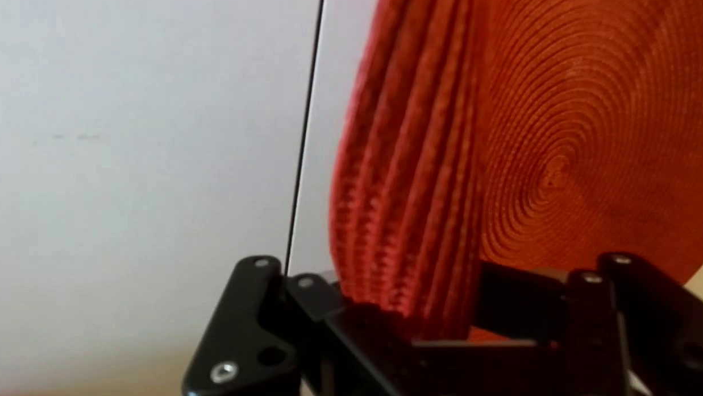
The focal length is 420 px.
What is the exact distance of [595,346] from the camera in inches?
3.38

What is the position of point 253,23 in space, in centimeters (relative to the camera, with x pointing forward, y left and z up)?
(15.3, 3.6, 6.4)

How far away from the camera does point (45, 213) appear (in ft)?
0.523

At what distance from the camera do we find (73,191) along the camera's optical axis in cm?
15.9

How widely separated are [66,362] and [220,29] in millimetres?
161

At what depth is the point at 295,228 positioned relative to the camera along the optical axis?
192mm

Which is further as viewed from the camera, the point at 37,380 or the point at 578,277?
the point at 37,380

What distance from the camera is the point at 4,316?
17.1 cm

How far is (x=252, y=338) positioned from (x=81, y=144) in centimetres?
11.0

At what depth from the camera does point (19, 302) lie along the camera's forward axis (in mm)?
171

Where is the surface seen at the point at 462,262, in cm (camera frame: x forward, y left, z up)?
(10.6, -2.8, -1.6)

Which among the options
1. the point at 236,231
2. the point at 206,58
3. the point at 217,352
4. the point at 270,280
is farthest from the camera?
the point at 236,231

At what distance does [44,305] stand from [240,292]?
0.118 m

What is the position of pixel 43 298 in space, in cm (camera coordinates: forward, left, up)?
(17.2, 12.8, -4.2)

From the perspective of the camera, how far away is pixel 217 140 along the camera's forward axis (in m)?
0.166

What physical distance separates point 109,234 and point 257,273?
8.6 centimetres

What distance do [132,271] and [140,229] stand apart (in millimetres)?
21

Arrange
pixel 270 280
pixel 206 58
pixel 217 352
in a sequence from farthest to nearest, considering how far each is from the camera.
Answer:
1. pixel 206 58
2. pixel 270 280
3. pixel 217 352

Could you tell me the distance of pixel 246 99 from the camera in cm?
16.3

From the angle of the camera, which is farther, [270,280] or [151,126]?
[151,126]

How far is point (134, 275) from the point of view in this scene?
179 millimetres

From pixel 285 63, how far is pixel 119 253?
10.4 centimetres

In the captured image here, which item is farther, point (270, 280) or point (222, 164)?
point (222, 164)
